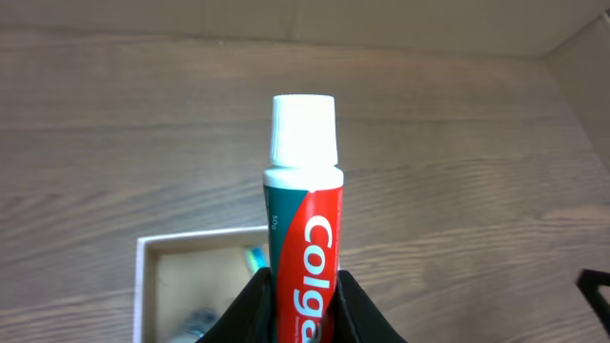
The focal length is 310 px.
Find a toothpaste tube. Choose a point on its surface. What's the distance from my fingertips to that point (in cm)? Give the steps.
Where the fingertips would meet: at (303, 282), depth ≈ 9.5 cm
Toothpaste tube: at (301, 177), depth ≈ 8.0 cm
Forward = object depth − fingertip depth = 8.0 − 9.5 = -1.5 cm
Right of the fingertips ≈ 0.0 cm
Down from the fingertips ≈ -3.2 cm
Total distance = √(forward² + right² + down²) = √((-1.5)² + 0.0² + (-3.2)²) = 3.5 cm
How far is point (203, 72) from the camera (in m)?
0.482
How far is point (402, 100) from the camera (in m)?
0.580
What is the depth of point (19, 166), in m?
0.362
